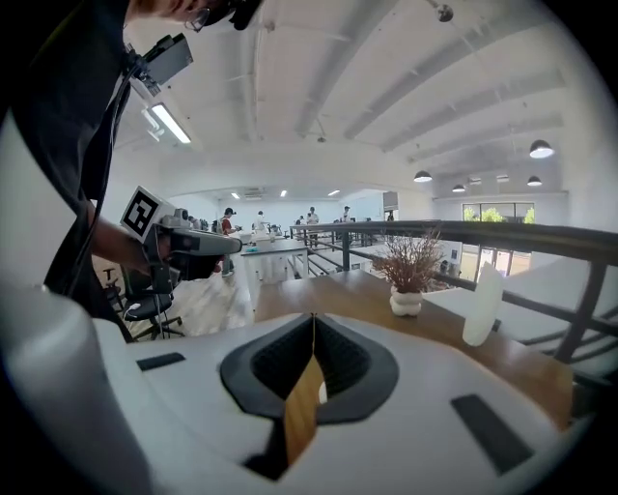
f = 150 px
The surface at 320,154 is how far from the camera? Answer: Its depth is about 3.87 meters.
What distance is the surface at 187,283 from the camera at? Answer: The surface at 187,283 sits about 2.52 meters away.
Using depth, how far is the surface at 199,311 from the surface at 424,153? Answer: That's roughly 7.10 meters.
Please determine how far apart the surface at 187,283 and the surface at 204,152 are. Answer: It's about 3.34 meters.
